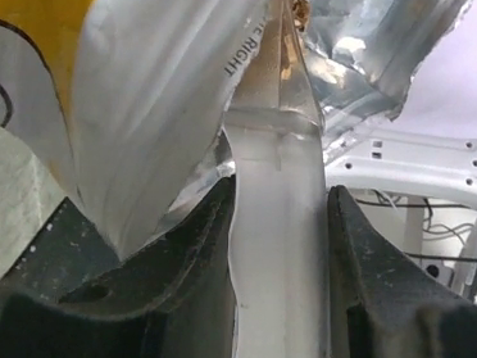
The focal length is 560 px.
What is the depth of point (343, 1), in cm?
16.8
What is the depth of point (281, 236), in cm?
11.7
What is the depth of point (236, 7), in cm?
10.2
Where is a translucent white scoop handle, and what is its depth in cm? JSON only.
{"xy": [277, 189], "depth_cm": 12.1}
